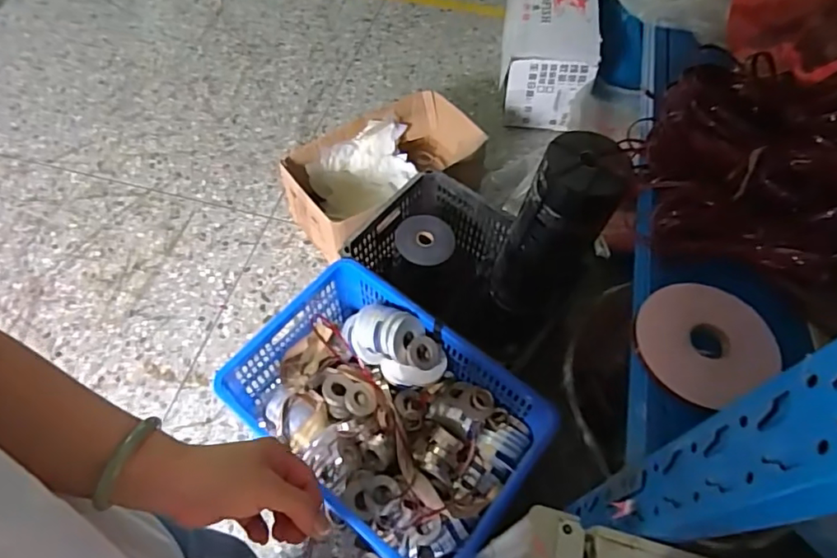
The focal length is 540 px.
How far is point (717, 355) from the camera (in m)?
0.570
